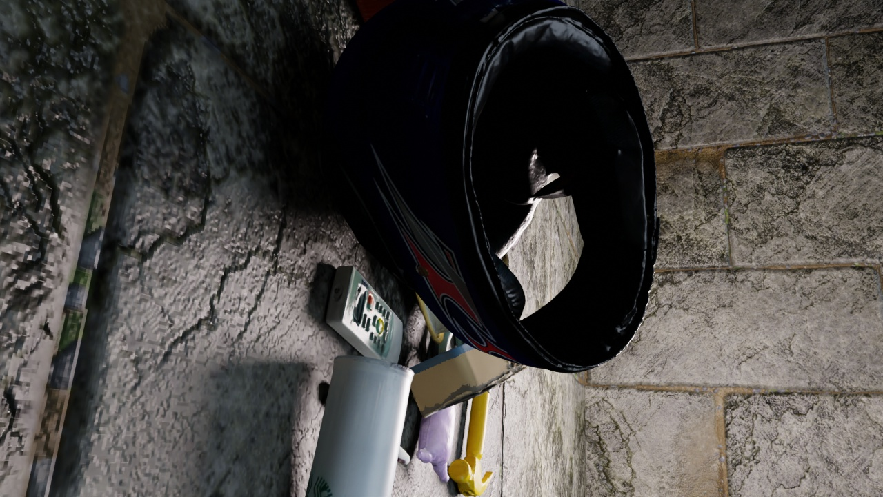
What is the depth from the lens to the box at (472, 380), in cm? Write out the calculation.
Opposite edges: (420, 410), (522, 365)
Real size across the view ~ 12.9 cm
Size in pixels = sqrt((522 - 420)**2 + (410 - 365)**2) = 111 px
Focal length ~ 630 px
Depth = focal length * real size / size in pixels = 630 * 12.9 / 111 = 73.2 cm
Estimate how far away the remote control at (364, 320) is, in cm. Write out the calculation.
Opposite edges: (332, 284), (398, 361)
Real size across the view ~ 9.6 cm
Size in pixels = sqrt((398 - 332)**2 + (361 - 284)**2) = 101 px
Depth = focal length * real size / size in pixels = 630 * 9.6 / 101 = 59.9 cm
